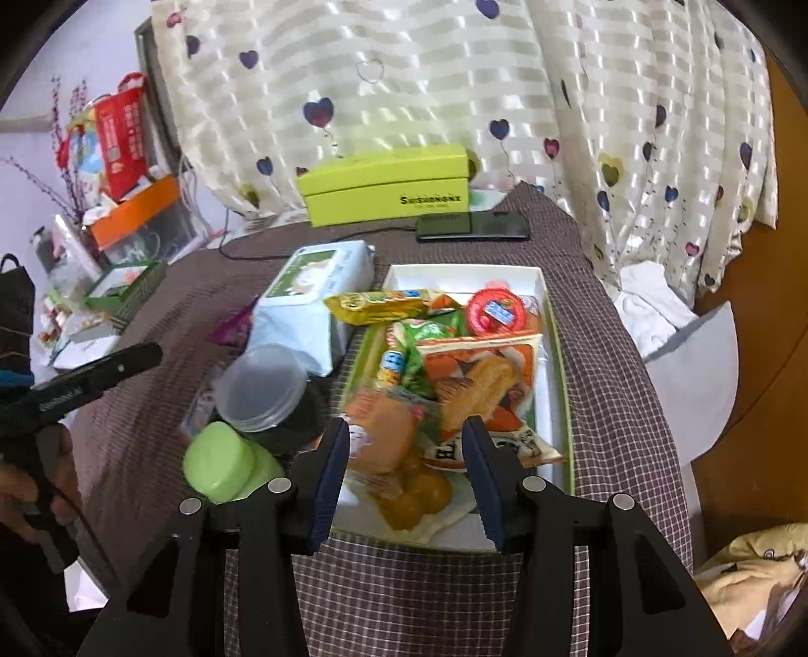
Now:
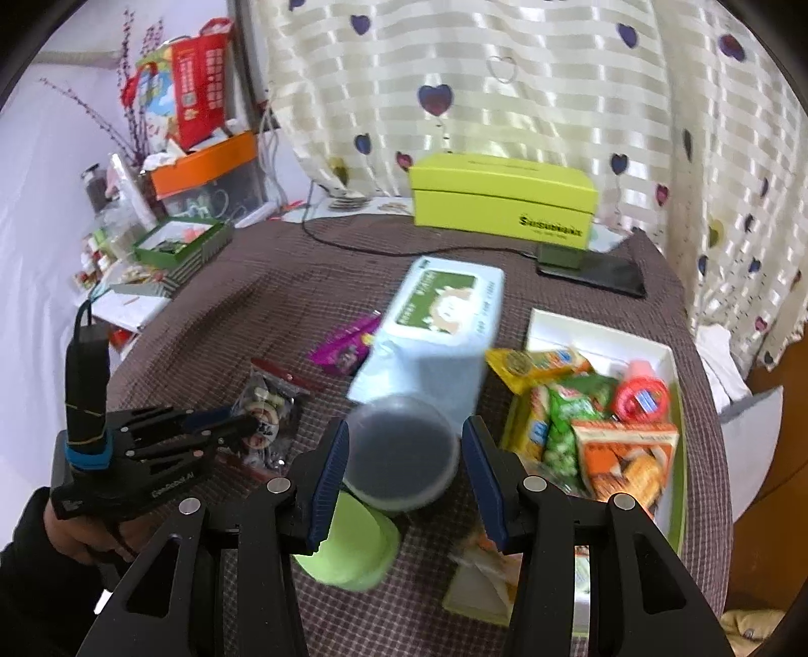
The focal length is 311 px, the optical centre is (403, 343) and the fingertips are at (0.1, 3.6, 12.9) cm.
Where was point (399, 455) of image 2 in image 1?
[257, 387]
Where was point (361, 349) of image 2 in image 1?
[248, 326]
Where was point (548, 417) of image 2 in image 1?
[404, 348]
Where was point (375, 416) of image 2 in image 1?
[240, 364]
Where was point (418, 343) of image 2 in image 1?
[282, 308]
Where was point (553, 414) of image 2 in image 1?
[410, 345]
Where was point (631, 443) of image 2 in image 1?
[476, 348]
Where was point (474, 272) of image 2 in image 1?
[337, 247]
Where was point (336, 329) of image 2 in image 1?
[230, 316]
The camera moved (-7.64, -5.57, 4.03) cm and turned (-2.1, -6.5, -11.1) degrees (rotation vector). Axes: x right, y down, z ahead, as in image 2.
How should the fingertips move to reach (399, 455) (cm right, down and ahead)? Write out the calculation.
In image 1: (257, 387)
Lens distortion: too large to triangulate
Estimated depth ≈ 16.1 cm
Right of the camera ≈ -0.2 cm
Down from the camera ≈ 6.1 cm
From the fingertips = (right, down, depth) − fingertips = (-0.2, 6.1, 16.1) − (0.1, 3.6, 12.9) = (-0.3, 2.5, 3.2) cm
Is that point where the fingertips would close? no
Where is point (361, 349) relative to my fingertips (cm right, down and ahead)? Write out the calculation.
In image 1: (248, 326)
Lens distortion: too large to triangulate
Estimated depth ≈ 24.8 cm
Right of the camera = (x − centre x) × depth ÷ focal length = (361 − 403) × 24.8 ÷ 311 = -3.3 cm
Down from the camera = (y − centre y) × depth ÷ focal length = (349 − 343) × 24.8 ÷ 311 = 0.5 cm
From the fingertips = (right, down, depth) − fingertips = (-3.3, 0.5, 24.8) − (0.1, 3.6, 12.9) = (-3.4, -3.1, 11.9) cm
Is that point where the fingertips would close? no
